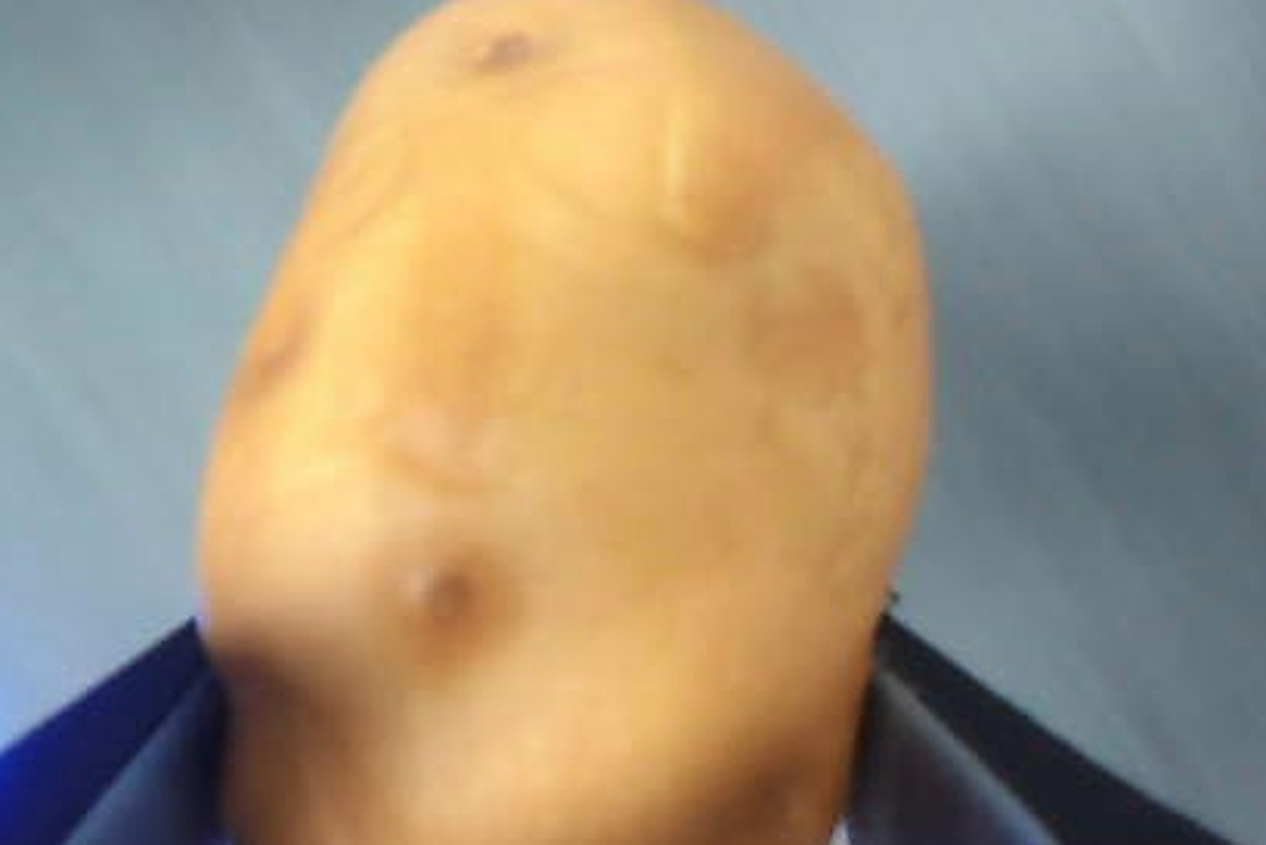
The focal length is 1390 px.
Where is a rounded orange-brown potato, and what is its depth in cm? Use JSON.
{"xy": [571, 447], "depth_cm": 9.3}
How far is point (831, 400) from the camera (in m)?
0.102
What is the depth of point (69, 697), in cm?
33.6
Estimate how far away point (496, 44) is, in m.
0.113
